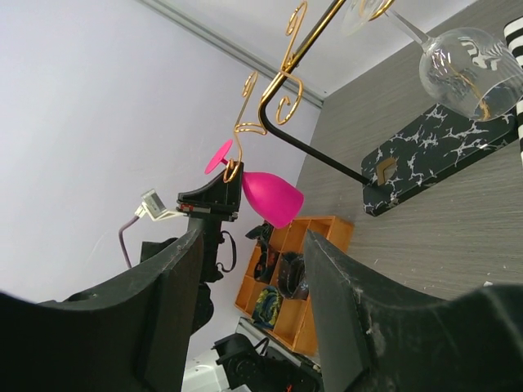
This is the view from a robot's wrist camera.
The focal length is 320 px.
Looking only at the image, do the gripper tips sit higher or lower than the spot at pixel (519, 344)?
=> In the image, the gripper tips appear higher than the spot at pixel (519, 344).
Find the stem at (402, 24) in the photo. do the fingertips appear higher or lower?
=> The fingertips are lower in the photo.
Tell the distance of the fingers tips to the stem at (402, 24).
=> About 0.256 m from the stem at (402, 24).
